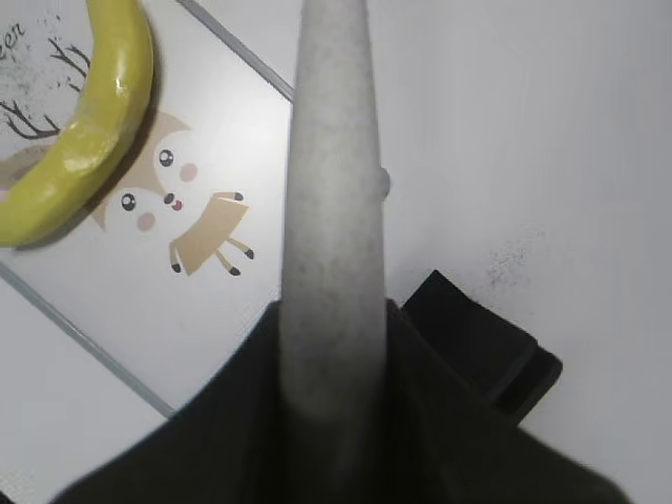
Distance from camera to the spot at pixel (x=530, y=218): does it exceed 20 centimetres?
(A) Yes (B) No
(A)
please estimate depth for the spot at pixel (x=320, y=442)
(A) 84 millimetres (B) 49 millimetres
(A)
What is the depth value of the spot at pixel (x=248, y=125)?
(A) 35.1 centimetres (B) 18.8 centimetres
(A)
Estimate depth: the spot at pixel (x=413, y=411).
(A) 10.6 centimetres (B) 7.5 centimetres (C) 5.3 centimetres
(B)
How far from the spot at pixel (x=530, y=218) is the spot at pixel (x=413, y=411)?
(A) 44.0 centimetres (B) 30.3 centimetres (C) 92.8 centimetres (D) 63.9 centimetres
(B)
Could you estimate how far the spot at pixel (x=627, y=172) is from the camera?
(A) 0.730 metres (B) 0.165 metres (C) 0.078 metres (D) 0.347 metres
(D)
